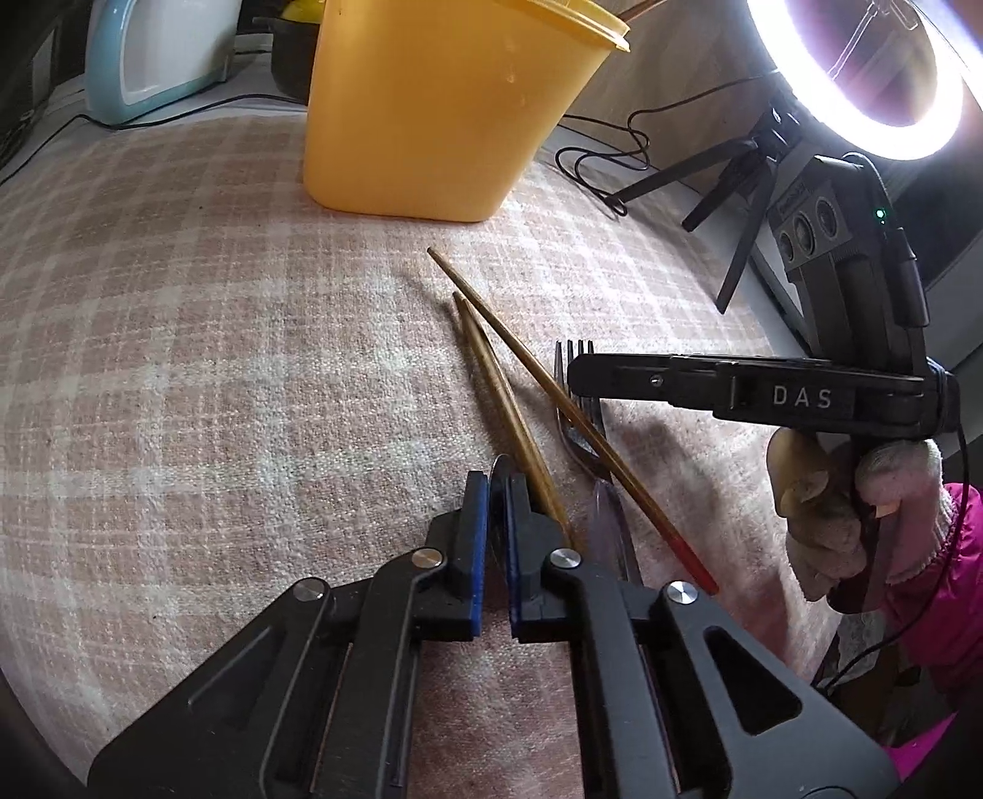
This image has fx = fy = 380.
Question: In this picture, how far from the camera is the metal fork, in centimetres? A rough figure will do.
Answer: approx. 14 cm

